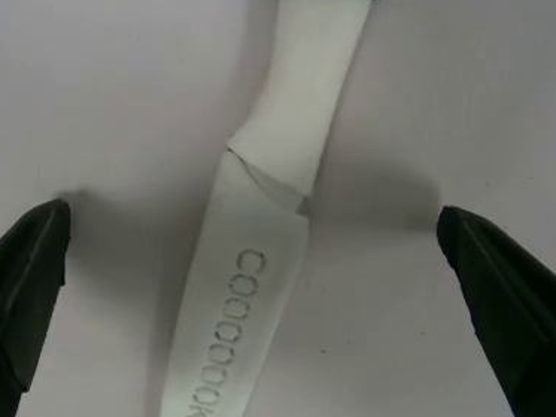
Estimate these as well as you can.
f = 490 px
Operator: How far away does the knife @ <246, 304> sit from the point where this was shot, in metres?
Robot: 0.14 metres.
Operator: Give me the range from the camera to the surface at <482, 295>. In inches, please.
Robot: 4 inches.
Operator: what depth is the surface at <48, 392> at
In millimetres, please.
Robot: 139 millimetres.
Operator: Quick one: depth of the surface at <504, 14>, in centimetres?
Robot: 14 centimetres.
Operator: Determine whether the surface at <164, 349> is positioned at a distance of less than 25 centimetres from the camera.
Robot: Yes.
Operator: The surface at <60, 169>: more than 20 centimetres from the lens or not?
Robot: No.
